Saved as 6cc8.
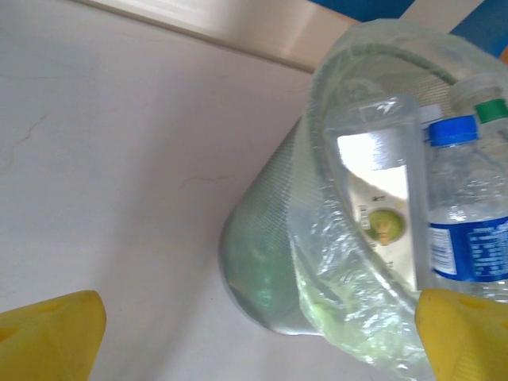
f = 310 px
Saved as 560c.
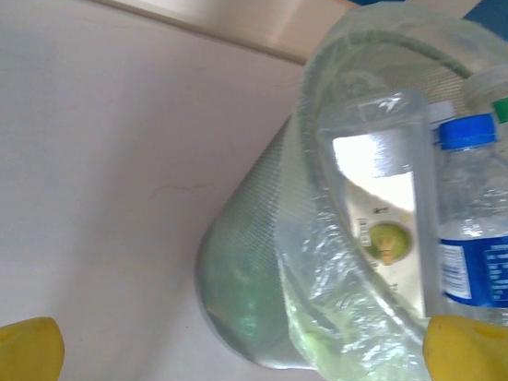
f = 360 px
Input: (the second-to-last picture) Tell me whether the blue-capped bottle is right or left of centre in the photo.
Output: Right.
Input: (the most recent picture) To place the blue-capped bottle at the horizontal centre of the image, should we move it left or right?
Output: Left.
